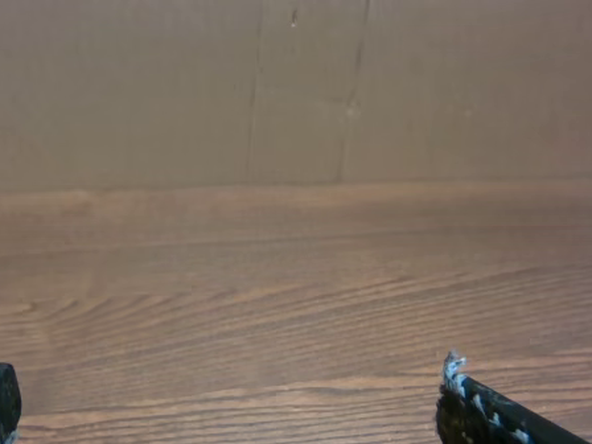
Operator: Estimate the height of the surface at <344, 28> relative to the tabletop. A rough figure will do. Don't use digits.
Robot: twenty-one centimetres
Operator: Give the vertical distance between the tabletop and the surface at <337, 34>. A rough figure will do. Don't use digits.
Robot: twenty-one centimetres
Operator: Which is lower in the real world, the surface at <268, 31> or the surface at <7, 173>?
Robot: the surface at <7, 173>
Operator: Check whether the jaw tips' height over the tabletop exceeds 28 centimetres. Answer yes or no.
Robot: no
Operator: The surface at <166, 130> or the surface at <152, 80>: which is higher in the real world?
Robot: the surface at <152, 80>
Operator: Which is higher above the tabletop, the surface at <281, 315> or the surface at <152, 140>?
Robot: the surface at <152, 140>
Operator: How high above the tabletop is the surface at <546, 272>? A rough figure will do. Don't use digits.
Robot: zero centimetres
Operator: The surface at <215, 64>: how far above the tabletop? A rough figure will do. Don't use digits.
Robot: seventeen centimetres
